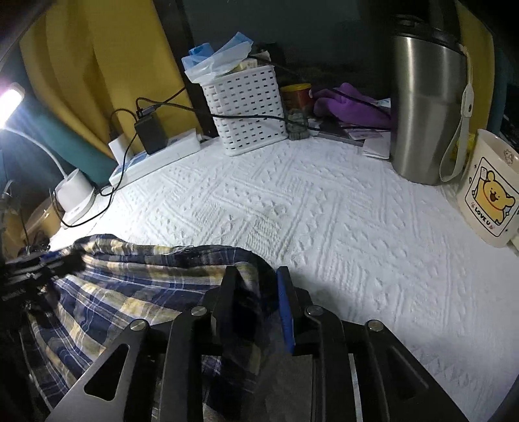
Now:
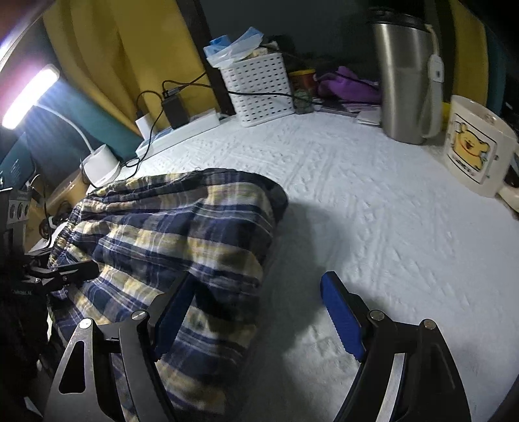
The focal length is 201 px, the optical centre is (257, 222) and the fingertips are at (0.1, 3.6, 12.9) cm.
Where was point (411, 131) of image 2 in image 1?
[429, 171]
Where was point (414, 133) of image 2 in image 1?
[431, 173]
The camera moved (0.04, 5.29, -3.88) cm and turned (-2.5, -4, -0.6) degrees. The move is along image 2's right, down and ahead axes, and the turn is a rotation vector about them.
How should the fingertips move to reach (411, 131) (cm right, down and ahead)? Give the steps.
In image 1: (429, 171)
Lens distortion: significant, but it mostly cancels in the depth
Without the rotation = (429, 171) rotated by (2.5, 4, 0.6) degrees = (458, 160)
Parallax in x = 458 − 411 = 47 px
Pixels from centre = 458 − 257 = 201 px
Depth = (focal length × move right − pixels from centre × move ahead) ÷ parallax = (201 × 0.04 − 201 × (-3.88)) ÷ 47 = (8.04 − (-779.88)) ÷ 47 = 787.92 ÷ 47 = 16.8 cm
Right of the camera ≈ 18.4 cm
Down from the camera ≈ -10.8 cm
From the fingertips = (right, down, depth) − fingertips = (18.4, -10.8, 16.8) − (0.1, 3.6, 12.9) = (18.3, -14.4, 3.9) cm
Would closing now pinch that exact spot? no
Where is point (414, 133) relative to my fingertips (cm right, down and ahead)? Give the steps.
In image 1: (431, 173)
Lens distortion: significant, but it mostly cancels in the depth
Without the rotation = (431, 173) rotated by (2.5, 4, 0.6) degrees = (460, 162)
Parallax in x = 460 − 414 = 46 px
Pixels from centre = 460 − 257 = 203 px
Depth = (focal length × move right − pixels from centre × move ahead) ÷ parallax = (201 × 0.04 − 203 × (-3.88)) ÷ 46 = (8.04 − (-787.64)) ÷ 46 = 795.68 ÷ 46 = 17.3 cm
Right of the camera ≈ 19.3 cm
Down from the camera ≈ -11.0 cm
From the fingertips = (right, down, depth) − fingertips = (19.3, -11.0, 17.3) − (0.1, 3.6, 12.9) = (19.2, -14.6, 4.4) cm
Would closing now pinch that exact spot? no
